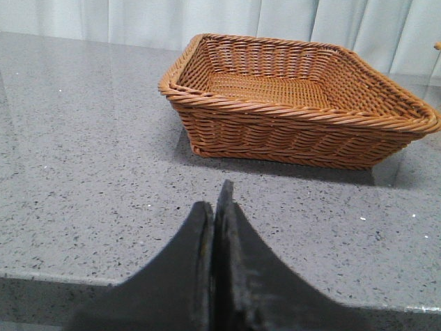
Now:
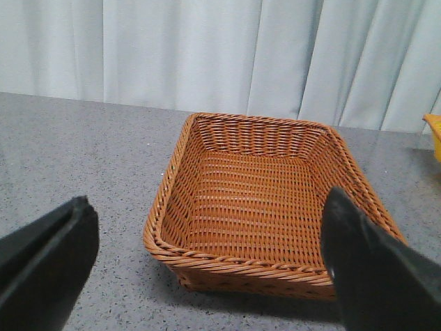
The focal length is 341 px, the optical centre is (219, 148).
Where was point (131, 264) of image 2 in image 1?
[143, 139]
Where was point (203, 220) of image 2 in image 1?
hidden
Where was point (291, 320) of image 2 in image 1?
[310, 180]
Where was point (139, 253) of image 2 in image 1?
[151, 133]
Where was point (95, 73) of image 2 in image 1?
[99, 10]
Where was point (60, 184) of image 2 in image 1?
[67, 88]
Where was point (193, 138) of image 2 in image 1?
[202, 54]
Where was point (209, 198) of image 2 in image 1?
hidden
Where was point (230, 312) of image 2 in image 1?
[246, 172]
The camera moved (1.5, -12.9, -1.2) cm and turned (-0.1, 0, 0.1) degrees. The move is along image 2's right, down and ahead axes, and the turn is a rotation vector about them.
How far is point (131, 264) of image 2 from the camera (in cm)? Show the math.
In image 1: (143, 139)
Lens distortion: small
Corrected for the turn = (143, 139) rotated by (0.1, 0, -0.1) degrees = (143, 139)
Shift in y = 139 - 264 = -125 px
Pixels from centre = 139 - 148 = -9 px
Depth = (focal length · move down - pixels from centre · move ahead) / shift = (341 · (-12.9) - (-9) · (-1.2)) / (-125) = (-4398.9 - 10.8) / (-125) = -4409.7 / (-125) = 35.3 cm
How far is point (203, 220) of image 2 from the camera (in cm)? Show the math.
In image 1: hidden, so can't triangulate
Depth ≈ 41.1 cm
